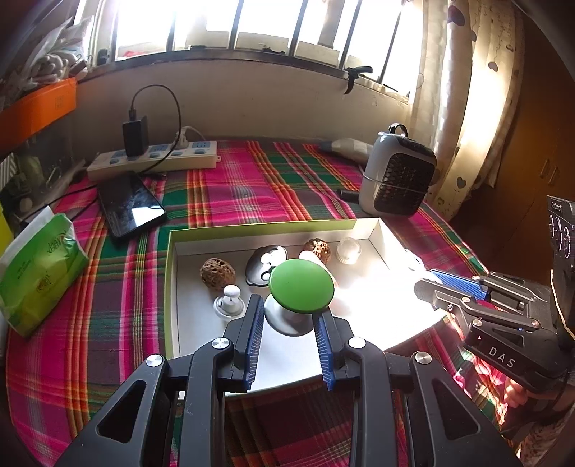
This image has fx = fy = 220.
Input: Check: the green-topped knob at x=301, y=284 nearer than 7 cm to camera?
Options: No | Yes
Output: No
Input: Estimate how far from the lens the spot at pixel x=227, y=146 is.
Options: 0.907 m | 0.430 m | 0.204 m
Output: 0.430 m
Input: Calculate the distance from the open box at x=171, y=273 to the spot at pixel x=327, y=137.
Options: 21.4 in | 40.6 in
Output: 21.4 in
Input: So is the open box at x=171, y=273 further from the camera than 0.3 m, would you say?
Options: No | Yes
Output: No
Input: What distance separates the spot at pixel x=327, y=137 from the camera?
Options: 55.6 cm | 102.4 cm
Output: 55.6 cm
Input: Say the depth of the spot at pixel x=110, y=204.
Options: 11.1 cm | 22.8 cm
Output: 22.8 cm
